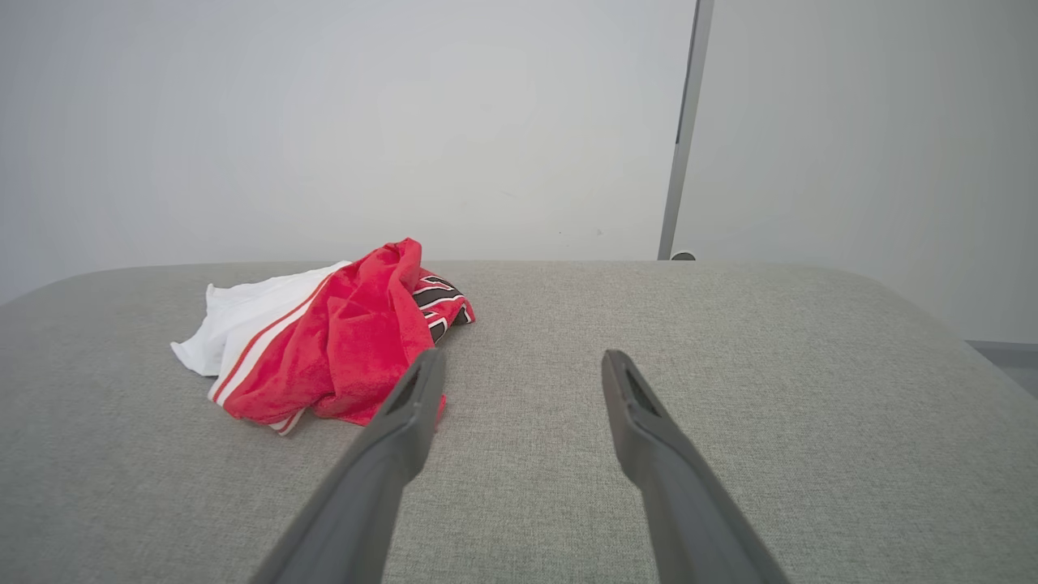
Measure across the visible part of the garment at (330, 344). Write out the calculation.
True size ~ 20.9 cm
Edge pixels: (206, 374), (472, 311)
Apparent size = sqrt((472 - 206)**2 + (374 - 311)**2) = 273 px
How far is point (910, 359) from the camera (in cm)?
29.3
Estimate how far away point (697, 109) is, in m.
0.585
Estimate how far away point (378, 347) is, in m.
0.256
